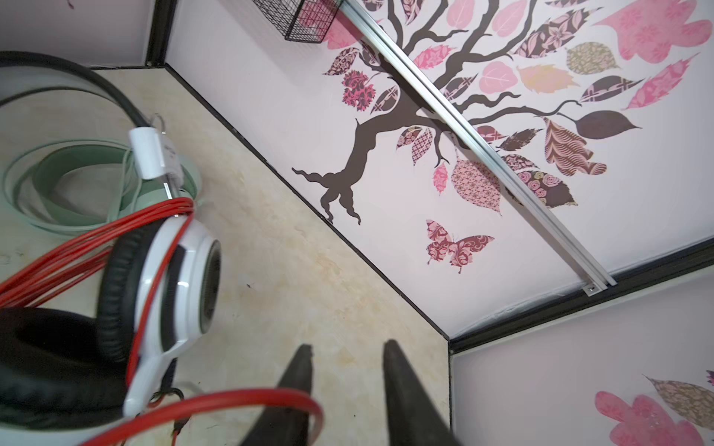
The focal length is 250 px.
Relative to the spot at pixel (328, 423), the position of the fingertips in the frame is higher.
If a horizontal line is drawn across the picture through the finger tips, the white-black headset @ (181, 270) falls above it.
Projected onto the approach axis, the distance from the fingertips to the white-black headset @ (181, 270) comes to 6.7 centimetres.
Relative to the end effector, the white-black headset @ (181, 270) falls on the left.
